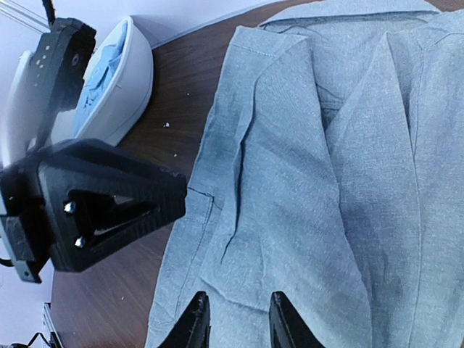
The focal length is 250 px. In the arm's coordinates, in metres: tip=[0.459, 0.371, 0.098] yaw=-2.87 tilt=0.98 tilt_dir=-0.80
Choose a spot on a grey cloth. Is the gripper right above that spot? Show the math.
Grey cloth: at (348, 181)
Going straight down, the gripper lands at: (294, 291)
Gap right in the image ≈ 0.039 m
Gap up in the image ≈ 0.063 m
Image right, in the arm's axes = (cos(yaw), sin(yaw)) = (cos(-2.87), sin(-2.87)) = (-0.963, -0.268)
Image up, in the arm's axes = (-sin(yaw), cos(yaw)) = (0.268, -0.963)
Move = gap right × image right + gap up × image up = 0.039 × (-0.963, -0.268) + 0.063 × (0.268, -0.963) = (-0.021, -0.071) m
Goal = tip + move = (0.459, 0.371) + (-0.021, -0.071) = (0.438, 0.300) m
Distance to move = √((-0.021)² + (-0.071)²) = 0.074 m
Lined up (within 0.02 m)? 0.074 ≥ 0.02, so no
